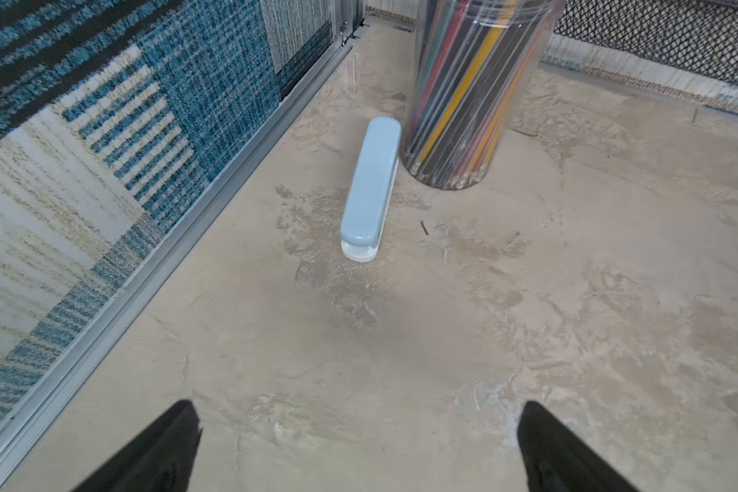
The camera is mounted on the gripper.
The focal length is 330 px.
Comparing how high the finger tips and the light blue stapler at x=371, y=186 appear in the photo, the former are lower.
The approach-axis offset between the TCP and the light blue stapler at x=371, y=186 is 18.0 cm.
